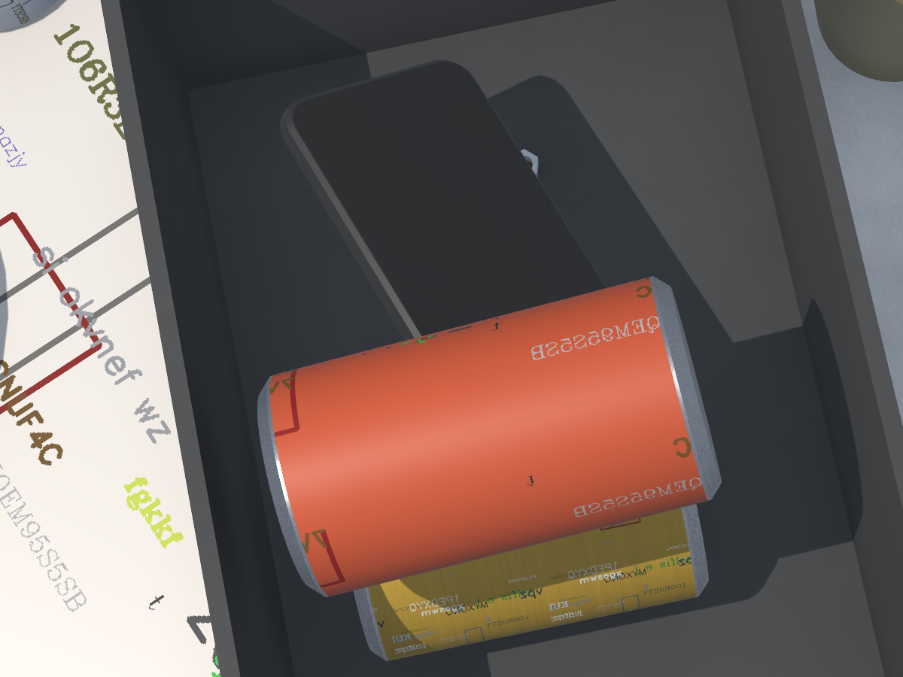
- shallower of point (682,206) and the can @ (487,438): The can @ (487,438).
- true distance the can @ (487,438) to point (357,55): 25.9 centimetres.
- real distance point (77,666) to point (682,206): 25.6 centimetres.
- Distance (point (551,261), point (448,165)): 4.4 centimetres.
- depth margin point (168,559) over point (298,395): 16.9 centimetres.
